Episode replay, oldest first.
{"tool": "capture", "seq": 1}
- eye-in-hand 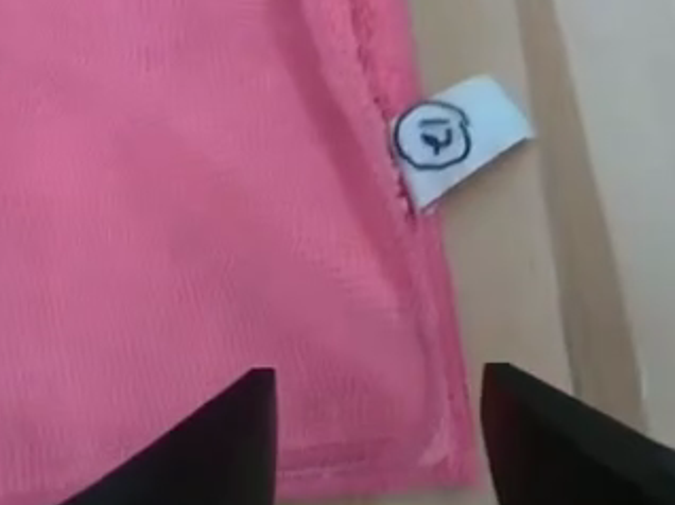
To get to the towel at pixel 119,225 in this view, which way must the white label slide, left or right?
left
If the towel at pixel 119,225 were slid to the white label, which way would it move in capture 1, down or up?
up
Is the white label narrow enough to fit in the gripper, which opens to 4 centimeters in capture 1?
Yes
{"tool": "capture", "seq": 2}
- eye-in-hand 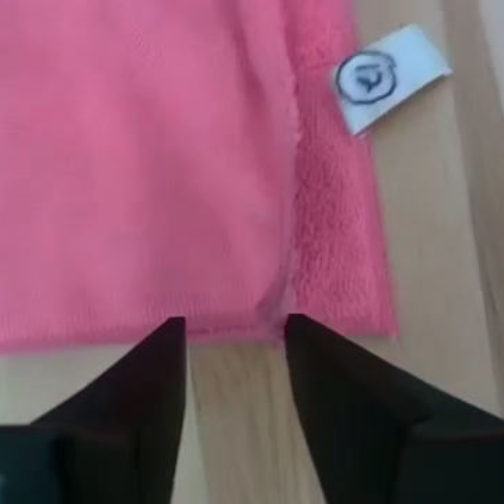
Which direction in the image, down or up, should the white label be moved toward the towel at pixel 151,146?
down
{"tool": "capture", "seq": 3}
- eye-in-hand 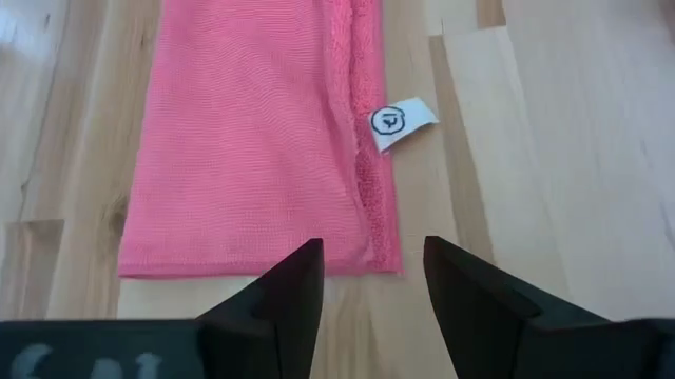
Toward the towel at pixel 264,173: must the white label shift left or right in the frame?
left
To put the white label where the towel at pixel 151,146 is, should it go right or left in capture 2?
left
